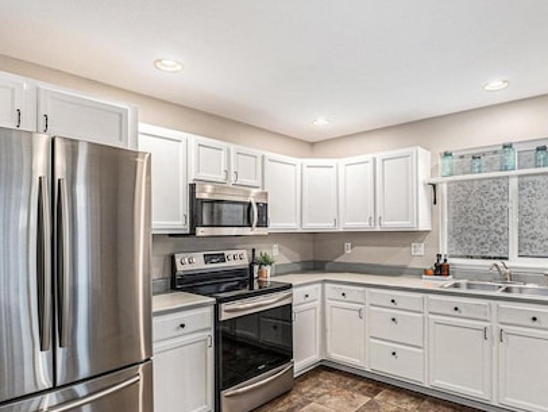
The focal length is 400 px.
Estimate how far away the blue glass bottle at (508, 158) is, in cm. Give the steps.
Endpoints: (507, 143), (507, 171)
Actual size ~ 23.1 cm
Apparent size = 171 - 143 = 28 px
Depth = focal length * actual size / apparent size = 400 * 23.1 / 28 = 330.0 cm
